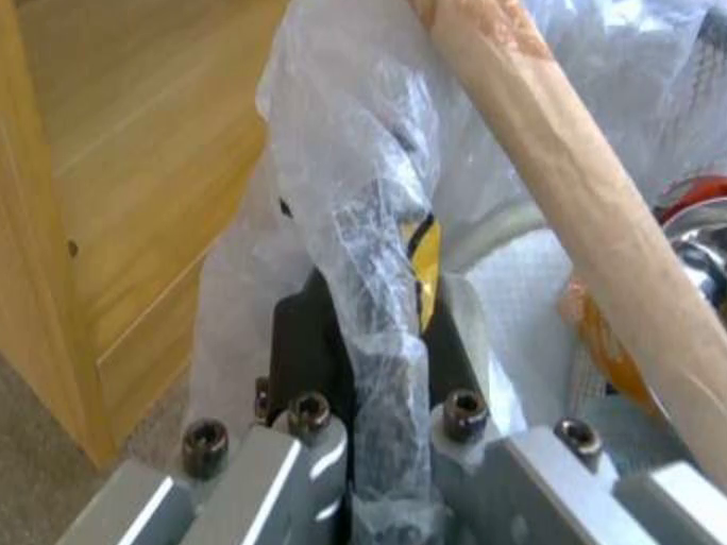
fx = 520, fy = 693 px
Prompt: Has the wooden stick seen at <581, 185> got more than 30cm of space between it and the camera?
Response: nope

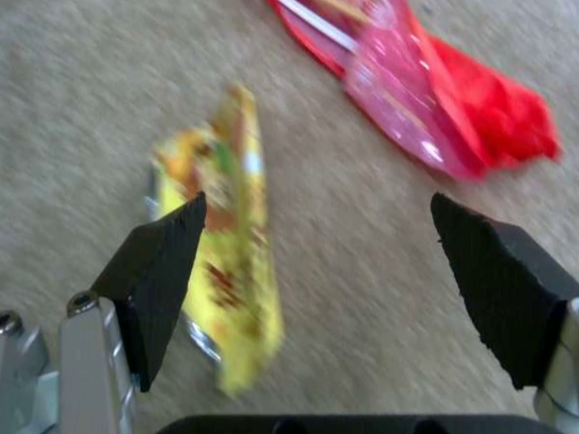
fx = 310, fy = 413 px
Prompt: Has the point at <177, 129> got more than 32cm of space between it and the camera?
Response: nope

